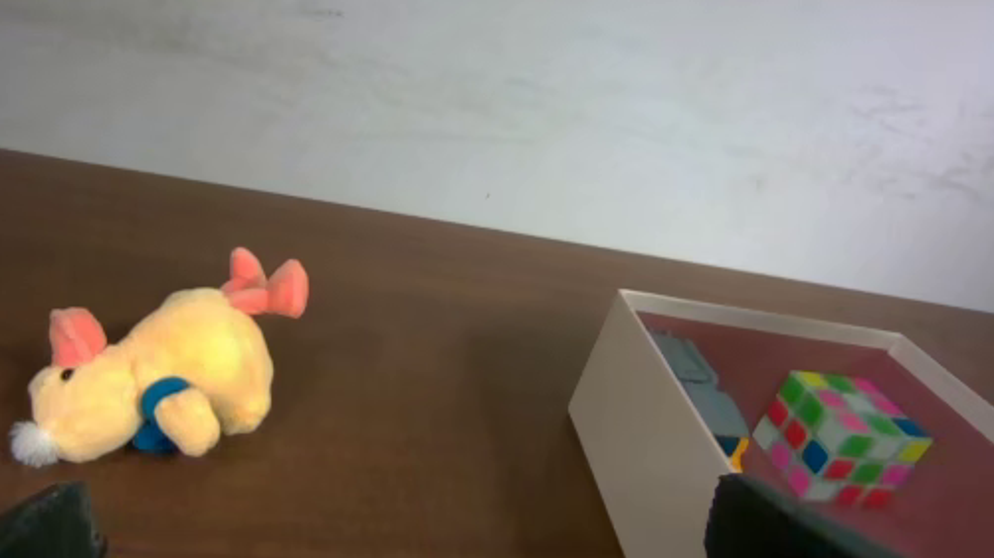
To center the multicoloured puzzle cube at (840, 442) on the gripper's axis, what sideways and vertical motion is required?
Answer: To line the gripper up with the multicoloured puzzle cube at (840, 442) in its own frame, it should move 24.3 cm to the right and 16.5 cm down.
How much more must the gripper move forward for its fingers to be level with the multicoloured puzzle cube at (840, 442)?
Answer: The fingertips would draw even with the multicoloured puzzle cube at (840, 442) after a forward move of 21.3 cm.
